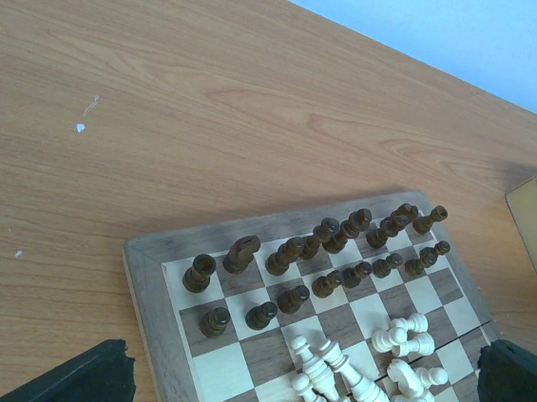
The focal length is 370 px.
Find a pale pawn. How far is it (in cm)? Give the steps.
Location: (385, 339)
Edge pixels: (371, 342), (406, 338)
Size in pixels = sqrt((406 - 371)^2 + (342 - 338)^2) = 35 px
True size: about 2.7 cm
Depth = focal length * true size / size in pixels = 370 * 2.7 / 35 = 28.5 cm
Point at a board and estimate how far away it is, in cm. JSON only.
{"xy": [229, 401], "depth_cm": 22.0}
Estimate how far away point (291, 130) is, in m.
0.376
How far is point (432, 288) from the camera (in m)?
0.330
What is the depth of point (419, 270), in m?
0.320
